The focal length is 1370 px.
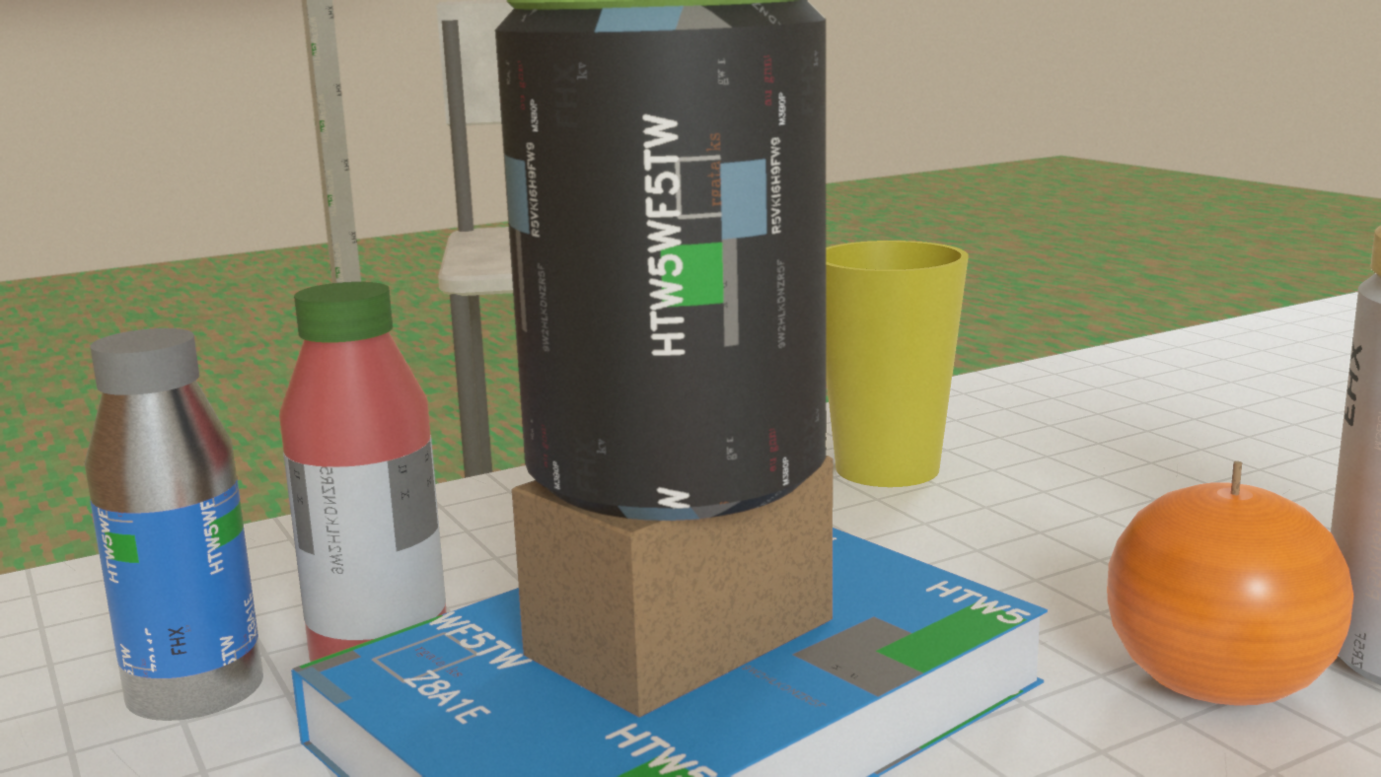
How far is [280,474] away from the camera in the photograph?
8.491 ft

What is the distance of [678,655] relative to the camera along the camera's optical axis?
383 mm

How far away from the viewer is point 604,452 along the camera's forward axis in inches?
14.23

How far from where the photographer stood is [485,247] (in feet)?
7.444

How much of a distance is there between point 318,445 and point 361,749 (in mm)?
99

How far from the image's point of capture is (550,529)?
388mm

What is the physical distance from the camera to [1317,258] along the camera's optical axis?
4.142m

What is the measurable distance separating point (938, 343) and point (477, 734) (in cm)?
29.6

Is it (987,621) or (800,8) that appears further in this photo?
(987,621)

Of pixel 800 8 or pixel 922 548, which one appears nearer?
pixel 800 8

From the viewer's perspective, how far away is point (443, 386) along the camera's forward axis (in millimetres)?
3122

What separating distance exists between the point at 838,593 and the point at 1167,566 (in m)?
0.104

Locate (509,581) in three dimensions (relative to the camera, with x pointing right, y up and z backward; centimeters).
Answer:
(-7.0, -7.4, -52.8)

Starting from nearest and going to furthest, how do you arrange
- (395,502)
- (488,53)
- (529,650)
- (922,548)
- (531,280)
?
(531,280) < (529,650) < (395,502) < (922,548) < (488,53)

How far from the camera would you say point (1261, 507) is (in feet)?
1.342

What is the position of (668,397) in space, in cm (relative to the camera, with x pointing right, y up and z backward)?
(-0.6, -0.2, -35.3)

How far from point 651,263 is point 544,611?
11.7 cm

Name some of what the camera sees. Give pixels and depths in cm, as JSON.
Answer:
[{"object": "bottle", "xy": [170, 530], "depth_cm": 41.8}, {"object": "book", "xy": [753, 720], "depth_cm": 37.5}]
